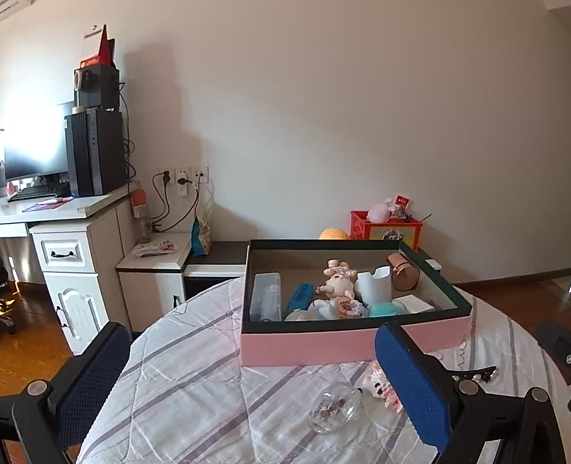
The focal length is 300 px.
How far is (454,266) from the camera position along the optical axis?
1.736m

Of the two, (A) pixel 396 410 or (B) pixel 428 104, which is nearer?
(A) pixel 396 410

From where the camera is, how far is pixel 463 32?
127.7cm

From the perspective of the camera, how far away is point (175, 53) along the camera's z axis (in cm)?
119.1

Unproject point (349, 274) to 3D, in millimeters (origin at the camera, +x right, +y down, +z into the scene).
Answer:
(93, 60, 417)

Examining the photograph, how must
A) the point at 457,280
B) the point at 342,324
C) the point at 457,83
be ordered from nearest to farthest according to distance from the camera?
the point at 342,324, the point at 457,83, the point at 457,280

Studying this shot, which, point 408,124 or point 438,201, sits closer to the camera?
point 408,124

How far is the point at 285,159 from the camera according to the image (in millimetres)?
1415

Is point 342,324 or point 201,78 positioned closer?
point 342,324

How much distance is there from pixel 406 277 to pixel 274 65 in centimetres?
122.4

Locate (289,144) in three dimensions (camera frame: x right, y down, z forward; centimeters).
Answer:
(2.4, -42.2, 139.6)

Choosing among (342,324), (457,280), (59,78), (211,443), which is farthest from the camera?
(457,280)

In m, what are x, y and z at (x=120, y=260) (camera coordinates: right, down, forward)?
(-0.708, 0.122, 1.131)

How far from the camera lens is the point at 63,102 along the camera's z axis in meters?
1.165

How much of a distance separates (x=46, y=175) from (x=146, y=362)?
4.985 ft

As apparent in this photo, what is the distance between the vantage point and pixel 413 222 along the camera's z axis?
4.550ft

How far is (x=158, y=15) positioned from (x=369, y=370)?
166.1cm

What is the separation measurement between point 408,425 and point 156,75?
156.1 centimetres

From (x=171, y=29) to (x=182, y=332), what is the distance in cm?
146.4

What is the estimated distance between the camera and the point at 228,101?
1301mm

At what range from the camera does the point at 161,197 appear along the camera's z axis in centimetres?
138.2

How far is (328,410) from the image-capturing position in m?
0.237

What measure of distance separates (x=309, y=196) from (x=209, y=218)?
516 millimetres
